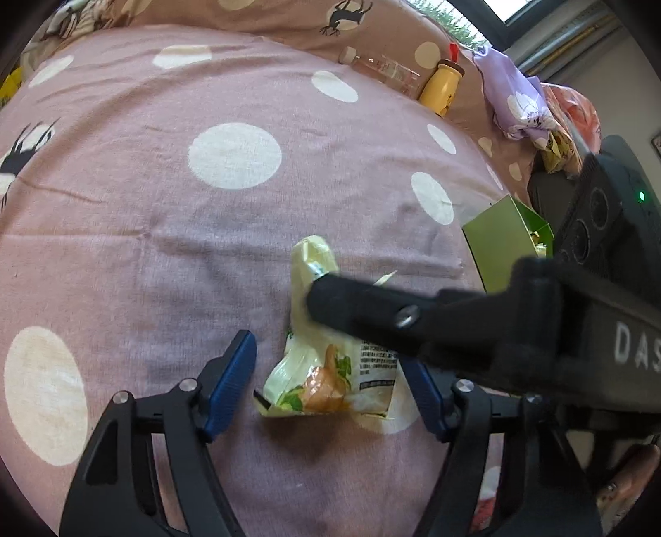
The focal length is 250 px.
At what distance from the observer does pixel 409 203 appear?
22.0 centimetres

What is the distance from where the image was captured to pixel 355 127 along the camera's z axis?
0.234 metres

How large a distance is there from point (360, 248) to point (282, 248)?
54 millimetres

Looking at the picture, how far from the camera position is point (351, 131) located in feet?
0.742

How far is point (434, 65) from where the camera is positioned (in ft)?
1.242

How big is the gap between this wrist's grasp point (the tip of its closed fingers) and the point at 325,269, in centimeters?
3.9

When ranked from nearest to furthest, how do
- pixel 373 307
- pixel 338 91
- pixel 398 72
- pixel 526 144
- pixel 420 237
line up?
pixel 373 307 → pixel 420 237 → pixel 338 91 → pixel 398 72 → pixel 526 144

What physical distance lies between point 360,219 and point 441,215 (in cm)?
11.5

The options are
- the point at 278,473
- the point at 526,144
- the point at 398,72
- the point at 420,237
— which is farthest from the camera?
the point at 526,144

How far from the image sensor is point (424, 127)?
337 millimetres

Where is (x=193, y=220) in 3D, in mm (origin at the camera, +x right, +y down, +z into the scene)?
(-75, -27, 123)

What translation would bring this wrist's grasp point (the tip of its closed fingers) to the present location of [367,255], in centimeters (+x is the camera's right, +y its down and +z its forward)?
(2.4, -4.5, 3.9)

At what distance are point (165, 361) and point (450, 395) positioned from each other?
0.115m

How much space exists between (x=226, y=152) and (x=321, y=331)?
134 millimetres

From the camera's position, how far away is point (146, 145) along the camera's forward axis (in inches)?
4.72

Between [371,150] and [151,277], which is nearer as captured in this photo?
[151,277]

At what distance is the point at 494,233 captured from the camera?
21.9cm

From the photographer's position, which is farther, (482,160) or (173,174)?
(482,160)

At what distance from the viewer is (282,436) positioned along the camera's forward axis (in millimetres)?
100

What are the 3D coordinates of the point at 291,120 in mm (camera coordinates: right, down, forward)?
(-35, -130, 192)

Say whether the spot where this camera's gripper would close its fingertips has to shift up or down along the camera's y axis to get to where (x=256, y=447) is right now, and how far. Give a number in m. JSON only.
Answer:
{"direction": "down", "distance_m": 0.046}

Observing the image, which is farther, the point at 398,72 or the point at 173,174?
the point at 398,72

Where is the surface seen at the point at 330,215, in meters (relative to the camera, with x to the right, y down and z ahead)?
(-0.001, -0.037, 0.170)

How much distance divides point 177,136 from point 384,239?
170mm

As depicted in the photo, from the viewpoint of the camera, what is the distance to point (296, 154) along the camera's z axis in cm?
17.9

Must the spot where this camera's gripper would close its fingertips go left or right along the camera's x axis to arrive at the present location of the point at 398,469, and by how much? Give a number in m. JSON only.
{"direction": "right", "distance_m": 0.041}

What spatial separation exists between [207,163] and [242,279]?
8.3cm
